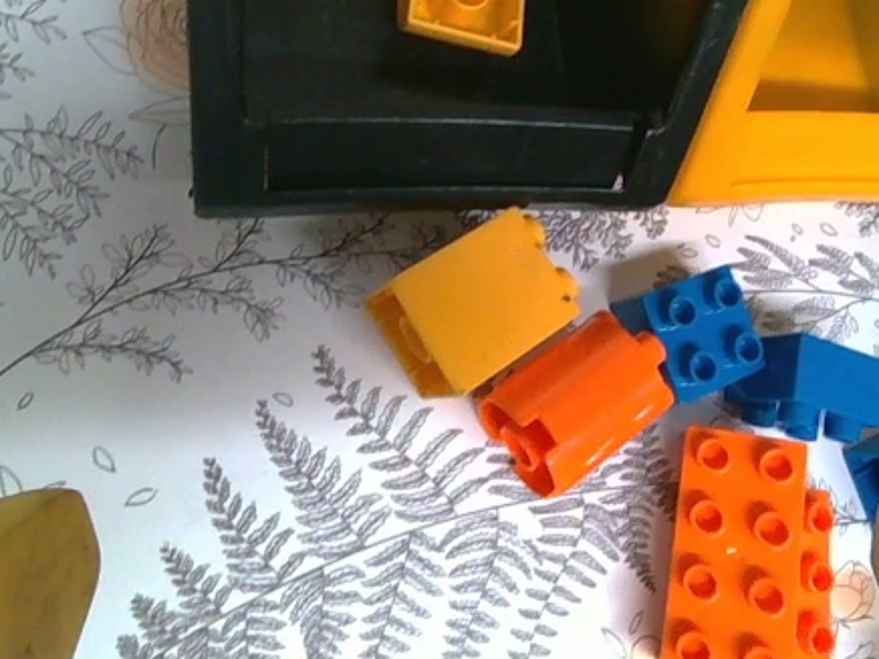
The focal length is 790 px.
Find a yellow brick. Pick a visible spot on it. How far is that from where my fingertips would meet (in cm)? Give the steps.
Where the fingertips would meet: at (483, 520), depth: about 9.4 cm
Yellow brick: at (476, 303), depth: about 18.6 cm
Ahead = object depth - fingertip depth = 18.6 - 9.4 = 9.2 cm
Right of the fingertips: about 0.0 cm
Down from the fingertips: about -1.8 cm
Straight-line distance = sqrt(ahead^2 + right^2 + down^2) = sqrt(9.2^2 + 0.0^2 + (-1.8)^2) = 9.4 cm
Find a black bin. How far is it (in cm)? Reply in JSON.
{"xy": [325, 109], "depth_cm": 17.1}
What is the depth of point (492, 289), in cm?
18.8
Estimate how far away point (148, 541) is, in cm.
18.1
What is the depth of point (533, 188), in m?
0.196
